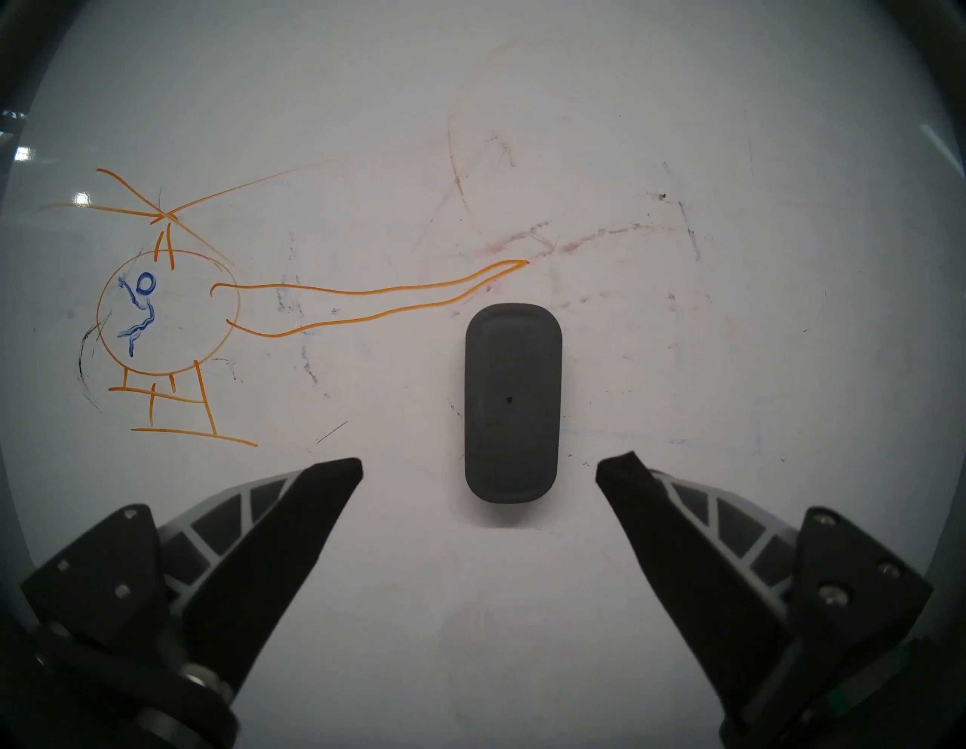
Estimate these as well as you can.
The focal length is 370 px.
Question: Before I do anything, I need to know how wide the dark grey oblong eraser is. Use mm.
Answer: 59 millimeters, roughly.

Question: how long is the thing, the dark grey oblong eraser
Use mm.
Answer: I'd say 126 millimeters.

